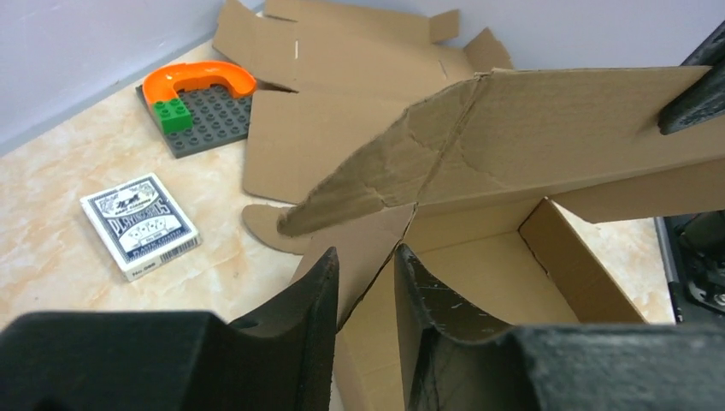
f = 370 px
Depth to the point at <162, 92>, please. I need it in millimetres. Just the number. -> 420
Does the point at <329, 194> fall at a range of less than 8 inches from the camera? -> Yes.
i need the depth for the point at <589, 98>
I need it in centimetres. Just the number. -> 10.9
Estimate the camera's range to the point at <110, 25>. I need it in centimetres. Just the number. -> 44.1
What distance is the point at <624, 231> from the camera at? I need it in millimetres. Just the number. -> 484
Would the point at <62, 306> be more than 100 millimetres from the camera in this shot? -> Yes.
